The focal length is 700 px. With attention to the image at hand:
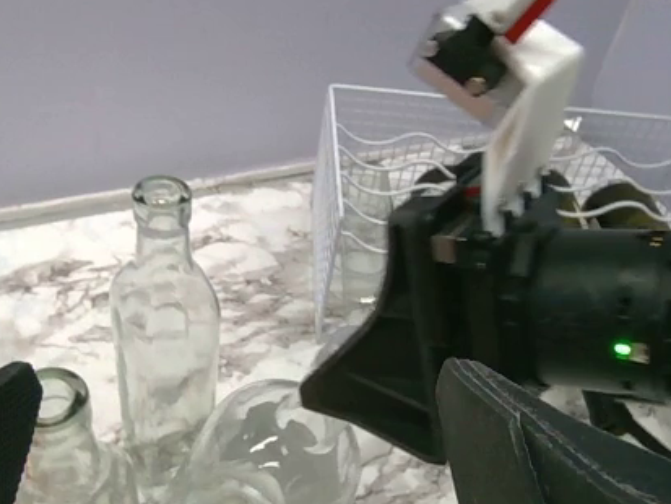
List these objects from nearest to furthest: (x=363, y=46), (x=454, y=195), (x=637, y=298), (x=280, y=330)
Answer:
(x=637, y=298), (x=454, y=195), (x=280, y=330), (x=363, y=46)

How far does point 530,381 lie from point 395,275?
58 mm

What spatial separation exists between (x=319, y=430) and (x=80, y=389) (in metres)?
0.152

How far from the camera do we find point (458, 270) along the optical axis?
236 millimetres

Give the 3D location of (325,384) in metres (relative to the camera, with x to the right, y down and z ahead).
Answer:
(-0.005, 0.057, 0.303)

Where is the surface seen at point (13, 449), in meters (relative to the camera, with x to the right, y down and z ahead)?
(-0.062, 0.038, 0.128)

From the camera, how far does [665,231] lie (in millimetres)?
239

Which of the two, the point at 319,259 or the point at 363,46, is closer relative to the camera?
the point at 319,259

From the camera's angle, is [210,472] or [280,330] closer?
[210,472]

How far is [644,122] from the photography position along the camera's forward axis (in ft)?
3.099

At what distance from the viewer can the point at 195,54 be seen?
0.697 meters

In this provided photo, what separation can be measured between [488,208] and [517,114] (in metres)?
0.031

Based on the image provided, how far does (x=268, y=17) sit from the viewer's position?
708 millimetres

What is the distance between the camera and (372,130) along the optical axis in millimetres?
872

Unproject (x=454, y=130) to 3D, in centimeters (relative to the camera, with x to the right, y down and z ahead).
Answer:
(15.0, -15.5, 93.5)

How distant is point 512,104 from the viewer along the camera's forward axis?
0.751ft

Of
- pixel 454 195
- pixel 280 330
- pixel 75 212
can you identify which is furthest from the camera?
pixel 75 212

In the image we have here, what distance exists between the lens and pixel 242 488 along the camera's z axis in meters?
0.374

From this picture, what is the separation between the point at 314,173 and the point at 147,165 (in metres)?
0.182

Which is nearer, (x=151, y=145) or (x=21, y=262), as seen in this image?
(x=21, y=262)

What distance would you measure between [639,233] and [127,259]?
529 mm

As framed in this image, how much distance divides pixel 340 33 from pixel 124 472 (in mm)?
574

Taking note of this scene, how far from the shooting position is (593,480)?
0.283 ft
